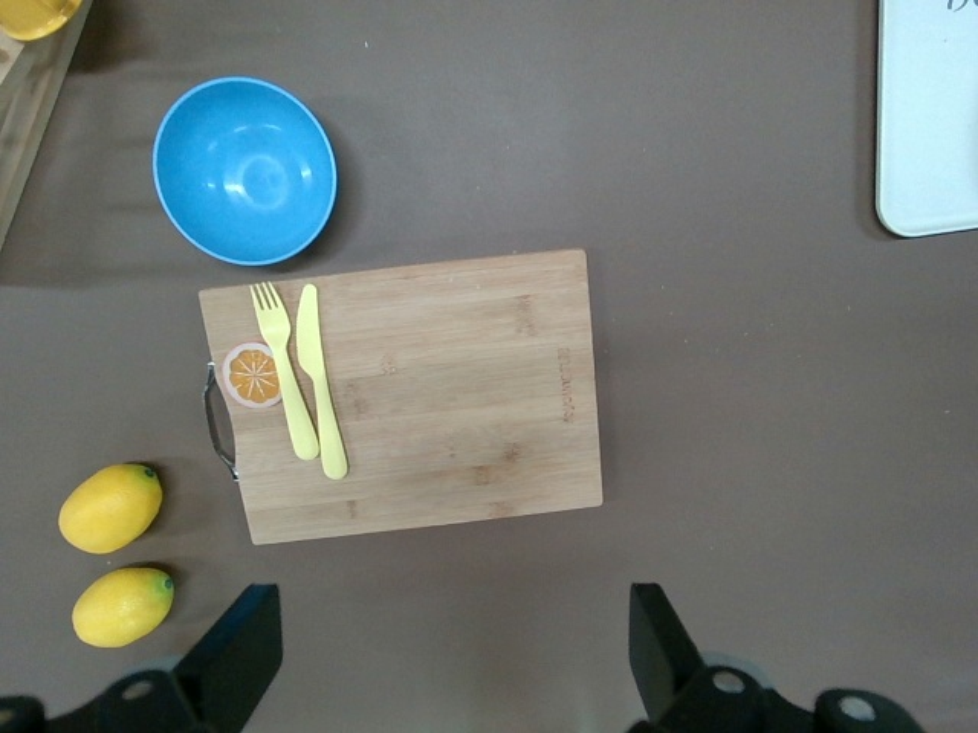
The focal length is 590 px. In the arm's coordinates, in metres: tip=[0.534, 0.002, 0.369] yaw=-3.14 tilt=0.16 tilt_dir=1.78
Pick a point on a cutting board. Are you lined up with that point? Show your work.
Cutting board: at (460, 362)
Where the gripper would land: (467, 343)
Error right in the image ≈ -0.006 m
Error up in the image ≈ -0.018 m
Image right, in the arm's axes = (cos(yaw), sin(yaw)) = (cos(-3.14), sin(-3.14)) = (-1.000, -0.002)
Image up, in the arm's axes = (-sin(yaw), cos(yaw)) = (0.002, -1.000)
Move = error right × image right + error up × image up = -0.006 × (-1.000, -0.002) + (-0.018) × (0.002, -1.000) = (0.006, 0.018) m
New position = tip + move = (0.534, 0.002) + (0.006, 0.018) = (0.540, 0.020) m
Distance to move = √(0.006² + 0.018²) = 0.019 m
Lined up (within 0.02 m)? 0.019 < 0.02, so yes
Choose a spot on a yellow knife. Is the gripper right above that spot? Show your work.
Yellow knife: at (307, 324)
Where the gripper would land: (467, 343)
Error right in the image ≈ -0.135 m
Error up in the image ≈ 0.020 m
Image right, in the arm's axes = (cos(yaw), sin(yaw)) = (cos(-3.14), sin(-3.14)) = (-1.000, -0.002)
Image up, in the arm's axes = (-sin(yaw), cos(yaw)) = (0.002, -1.000)
Move = error right × image right + error up × image up = -0.135 × (-1.000, -0.002) + 0.020 × (0.002, -1.000) = (0.135, -0.020) m
New position = tip + move = (0.534, 0.002) + (0.135, -0.020) = (0.669, -0.018) m
Distance to move = √(0.135² + (-0.020)²) = 0.136 m
Lined up (within 0.02 m)? 0.136 ≥ 0.02, so no
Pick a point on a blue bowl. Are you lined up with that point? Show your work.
Blue bowl: at (242, 156)
Where the gripper would land: (467, 343)
Error right in the image ≈ -0.176 m
Error up in the image ≈ 0.156 m
Image right, in the arm's axes = (cos(yaw), sin(yaw)) = (cos(-3.14), sin(-3.14)) = (-1.000, -0.002)
Image up, in the arm's axes = (-sin(yaw), cos(yaw)) = (0.002, -1.000)
Move = error right × image right + error up × image up = -0.176 × (-1.000, -0.002) + 0.156 × (0.002, -1.000) = (0.176, -0.156) m
New position = tip + move = (0.534, 0.002) + (0.176, -0.156) = (0.710, -0.154) m
Distance to move = √(0.176² + (-0.156)²) = 0.235 m
Lined up (within 0.02 m)? 0.235 ≥ 0.02, so no
